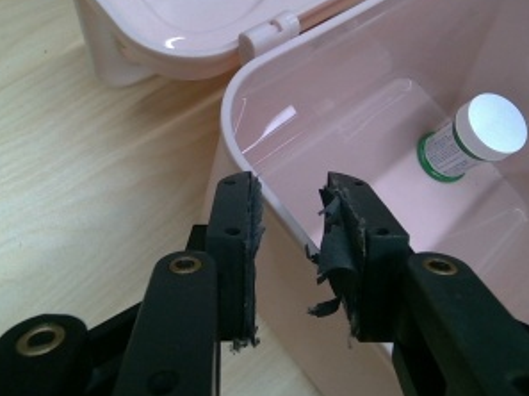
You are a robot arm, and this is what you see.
narrower than 0.7 inches, the small bottle?
Answer: no
What's the range from the camera to the lid @ (180, 15)? Give it in inches. Leave out the unit.
Answer: 5.9
